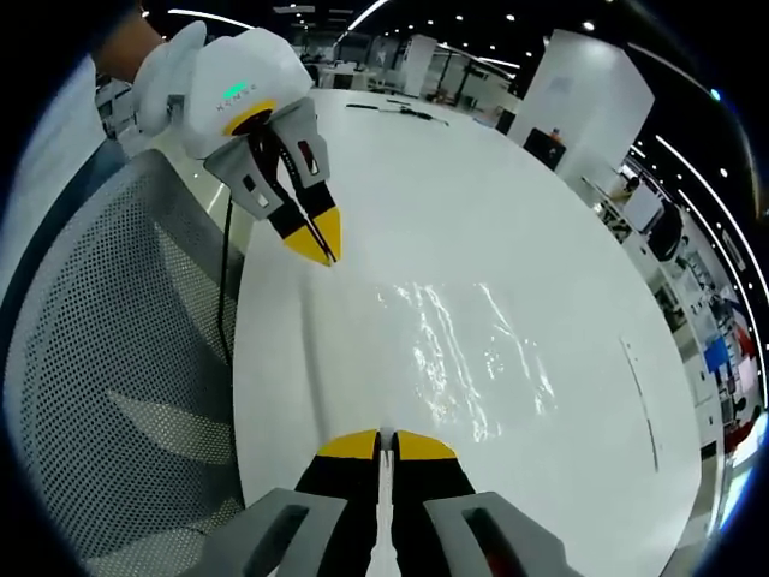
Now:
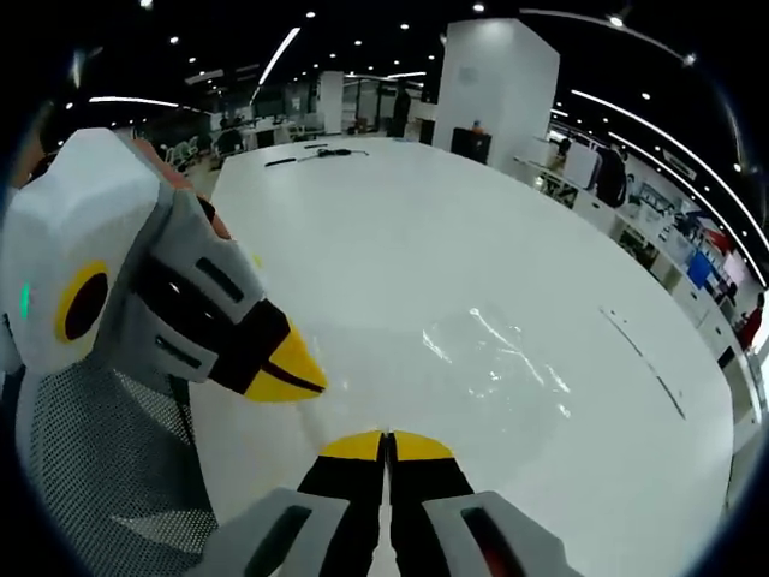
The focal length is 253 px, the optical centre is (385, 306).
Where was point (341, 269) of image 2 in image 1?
[406, 215]
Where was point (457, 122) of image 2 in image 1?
[537, 123]
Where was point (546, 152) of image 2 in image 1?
[613, 182]
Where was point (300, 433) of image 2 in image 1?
[339, 339]
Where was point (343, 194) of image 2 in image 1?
[417, 152]
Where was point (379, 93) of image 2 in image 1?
[466, 70]
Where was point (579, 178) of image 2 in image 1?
[637, 220]
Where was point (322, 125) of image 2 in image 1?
[402, 84]
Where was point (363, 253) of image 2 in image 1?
[428, 208]
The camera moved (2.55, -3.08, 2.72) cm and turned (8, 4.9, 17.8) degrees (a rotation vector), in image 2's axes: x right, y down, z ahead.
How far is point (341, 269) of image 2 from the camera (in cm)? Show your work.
In image 1: (406, 215)
Lens distortion: small
Corrected for the turn = (406, 215) rotated by (-8, -4.9, -17.8) degrees = (362, 254)
Parallax in x = 362 − 341 = 21 px
Pixels from centre = 362 − 385 = -23 px
Depth = (focal length × move right − pixels from centre × move ahead) / parallax = (253 × 2.55 − (-23) × 2.72) / 21 = (645.15 − (-62.56)) / 21 = 707.71 / 21 = 33.7 cm
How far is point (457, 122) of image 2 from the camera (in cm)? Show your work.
In image 1: (537, 123)
Lens distortion: too large to triangulate
Depth by eye ≈ 199.7 cm
